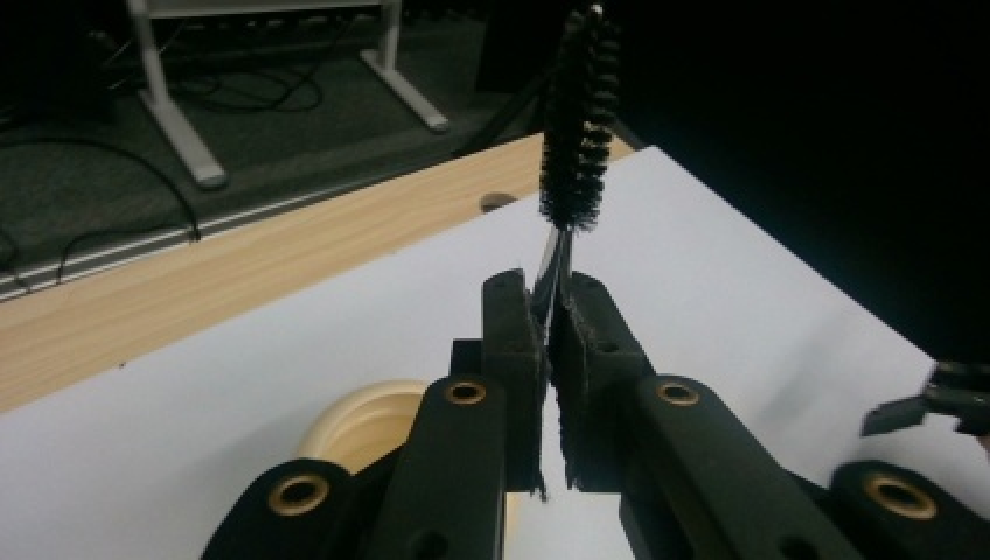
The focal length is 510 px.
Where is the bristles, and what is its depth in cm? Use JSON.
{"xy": [577, 129], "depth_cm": 8.8}
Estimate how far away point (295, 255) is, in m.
0.421
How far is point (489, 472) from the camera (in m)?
0.058
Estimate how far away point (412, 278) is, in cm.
41.0
